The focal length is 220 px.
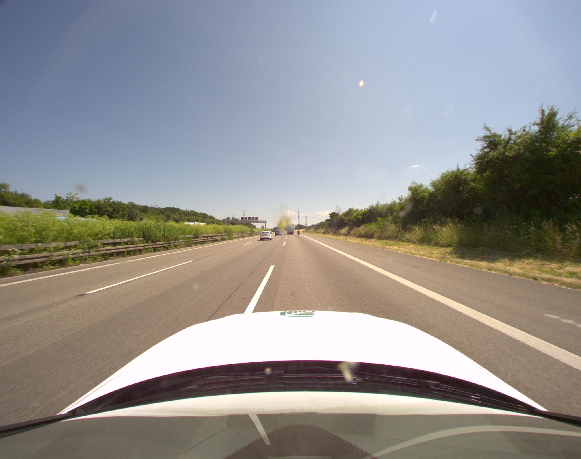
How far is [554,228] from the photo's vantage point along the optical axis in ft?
32.7

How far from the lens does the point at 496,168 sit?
38.7 ft

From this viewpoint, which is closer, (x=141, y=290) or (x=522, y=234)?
(x=141, y=290)

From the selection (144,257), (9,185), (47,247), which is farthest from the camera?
(9,185)

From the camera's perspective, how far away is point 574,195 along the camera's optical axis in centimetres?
1019

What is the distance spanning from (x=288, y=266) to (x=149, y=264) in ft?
23.5

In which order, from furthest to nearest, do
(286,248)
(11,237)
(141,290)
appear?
(286,248)
(11,237)
(141,290)

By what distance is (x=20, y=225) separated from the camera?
825 cm

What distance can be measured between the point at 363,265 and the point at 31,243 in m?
13.5

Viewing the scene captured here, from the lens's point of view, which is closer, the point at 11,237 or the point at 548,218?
the point at 11,237

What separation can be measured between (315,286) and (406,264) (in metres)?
5.12

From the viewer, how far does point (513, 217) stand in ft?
38.3

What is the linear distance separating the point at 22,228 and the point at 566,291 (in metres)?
17.2

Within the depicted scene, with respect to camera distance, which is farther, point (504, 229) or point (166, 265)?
point (504, 229)

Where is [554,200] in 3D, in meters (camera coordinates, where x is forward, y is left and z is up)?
(10.96, -13.12, 1.39)

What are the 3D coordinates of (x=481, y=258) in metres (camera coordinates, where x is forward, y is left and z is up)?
(10.52, -9.05, -1.46)

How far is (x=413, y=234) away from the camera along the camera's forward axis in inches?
738

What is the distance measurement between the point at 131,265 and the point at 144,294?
6572 millimetres

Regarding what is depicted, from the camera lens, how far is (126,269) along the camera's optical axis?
9.55 metres

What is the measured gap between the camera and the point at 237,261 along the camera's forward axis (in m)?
10.8

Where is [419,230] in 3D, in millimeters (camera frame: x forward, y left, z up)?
(18186, -10449, -196)

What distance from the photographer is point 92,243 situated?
10.9 m

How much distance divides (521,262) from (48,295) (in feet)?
52.1
